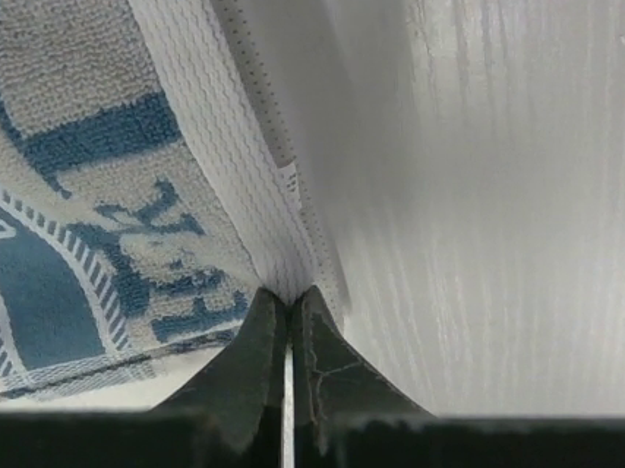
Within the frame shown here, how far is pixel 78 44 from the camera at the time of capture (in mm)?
127

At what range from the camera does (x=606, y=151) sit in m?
0.149

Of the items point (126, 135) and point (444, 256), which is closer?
point (126, 135)

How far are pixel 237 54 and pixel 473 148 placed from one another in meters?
0.059

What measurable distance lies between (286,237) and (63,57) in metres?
0.062

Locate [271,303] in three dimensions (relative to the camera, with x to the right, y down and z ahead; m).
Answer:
(-0.008, 0.014, 0.127)

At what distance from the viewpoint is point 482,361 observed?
0.193 metres

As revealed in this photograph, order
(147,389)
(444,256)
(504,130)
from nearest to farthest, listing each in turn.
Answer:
(504,130) < (444,256) < (147,389)

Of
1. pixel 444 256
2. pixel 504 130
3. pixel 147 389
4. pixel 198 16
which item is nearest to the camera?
pixel 198 16

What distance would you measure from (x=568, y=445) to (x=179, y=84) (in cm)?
11.6

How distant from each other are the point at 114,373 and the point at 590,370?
14.3 cm

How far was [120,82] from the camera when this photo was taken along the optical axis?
0.132 metres

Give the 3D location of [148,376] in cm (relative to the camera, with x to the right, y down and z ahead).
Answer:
(-4.9, 4.2, 18.8)

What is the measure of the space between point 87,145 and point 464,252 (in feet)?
0.322

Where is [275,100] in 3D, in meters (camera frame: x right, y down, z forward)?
(-0.008, -0.030, 0.144)

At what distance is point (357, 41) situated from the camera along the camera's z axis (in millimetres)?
135

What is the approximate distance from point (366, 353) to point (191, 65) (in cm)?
10.3

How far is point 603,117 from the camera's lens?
144 mm

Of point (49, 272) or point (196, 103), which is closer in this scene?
point (196, 103)

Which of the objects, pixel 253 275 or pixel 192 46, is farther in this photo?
pixel 253 275

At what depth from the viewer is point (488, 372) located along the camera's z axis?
0.643 feet

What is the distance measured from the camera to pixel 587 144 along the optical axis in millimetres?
148

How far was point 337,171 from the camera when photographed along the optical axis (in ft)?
0.507
